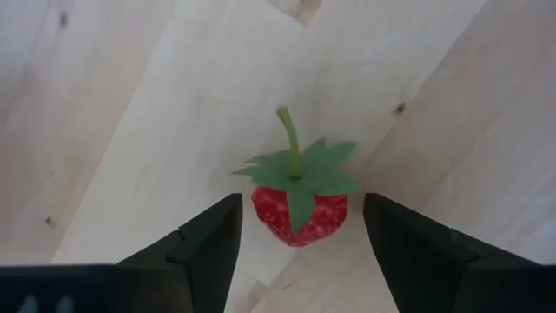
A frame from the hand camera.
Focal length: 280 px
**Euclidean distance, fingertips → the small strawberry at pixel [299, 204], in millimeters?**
Looks like 11mm.

